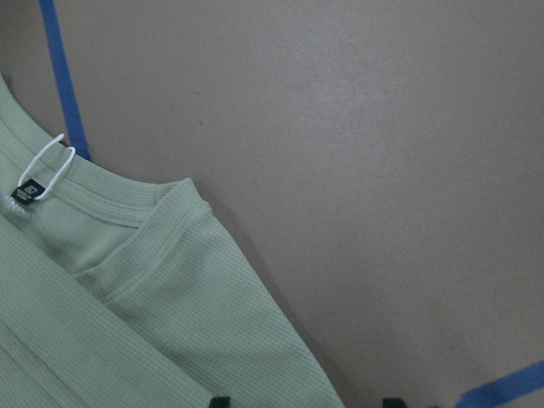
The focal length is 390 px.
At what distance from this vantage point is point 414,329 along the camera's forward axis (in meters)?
0.182

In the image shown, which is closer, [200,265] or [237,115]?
[200,265]

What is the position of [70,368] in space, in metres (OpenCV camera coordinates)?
(-0.102, 0.083, 0.197)

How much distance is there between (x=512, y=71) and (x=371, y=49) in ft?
0.260

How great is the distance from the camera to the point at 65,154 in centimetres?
23.8

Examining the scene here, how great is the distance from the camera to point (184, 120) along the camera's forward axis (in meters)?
0.236

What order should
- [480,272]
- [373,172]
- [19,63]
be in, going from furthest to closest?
[19,63], [373,172], [480,272]

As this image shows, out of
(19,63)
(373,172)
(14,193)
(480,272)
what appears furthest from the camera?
(19,63)

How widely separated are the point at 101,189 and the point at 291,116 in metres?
0.118

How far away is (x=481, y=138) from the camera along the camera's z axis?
0.690ft

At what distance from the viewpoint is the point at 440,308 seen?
0.184 m

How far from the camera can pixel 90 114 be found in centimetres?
24.6

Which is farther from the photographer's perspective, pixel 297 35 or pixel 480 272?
pixel 297 35

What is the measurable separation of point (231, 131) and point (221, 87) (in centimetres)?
3.1

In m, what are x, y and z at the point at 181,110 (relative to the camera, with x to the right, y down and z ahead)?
(-0.056, -0.056, 0.238)

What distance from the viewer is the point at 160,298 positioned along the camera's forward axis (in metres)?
0.203

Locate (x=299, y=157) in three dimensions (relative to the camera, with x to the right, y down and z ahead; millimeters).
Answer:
(15, -25, 219)

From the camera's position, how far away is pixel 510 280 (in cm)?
18.7

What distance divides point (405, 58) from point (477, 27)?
0.154ft

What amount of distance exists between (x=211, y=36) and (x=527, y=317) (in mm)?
236

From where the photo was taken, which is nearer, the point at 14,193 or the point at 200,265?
the point at 200,265

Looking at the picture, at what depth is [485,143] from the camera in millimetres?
209

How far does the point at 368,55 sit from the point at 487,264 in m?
0.134
